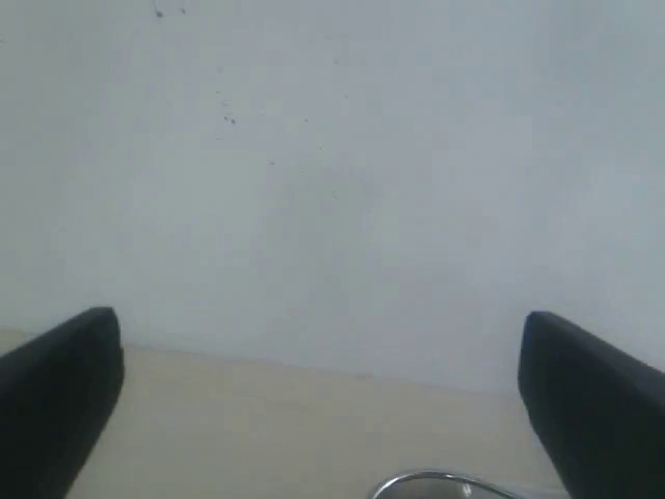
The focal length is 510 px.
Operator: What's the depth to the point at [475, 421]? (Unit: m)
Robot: That's 0.745 meters.
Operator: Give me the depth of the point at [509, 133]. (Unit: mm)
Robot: The depth is 708 millimeters.
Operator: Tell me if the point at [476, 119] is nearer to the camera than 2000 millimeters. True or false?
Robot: true
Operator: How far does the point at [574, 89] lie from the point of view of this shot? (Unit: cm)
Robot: Estimated at 71.0 centimeters.
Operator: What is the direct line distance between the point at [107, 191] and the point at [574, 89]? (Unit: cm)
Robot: approx 62.7 centimeters
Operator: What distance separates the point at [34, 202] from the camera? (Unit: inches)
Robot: Looks like 23.8 inches.
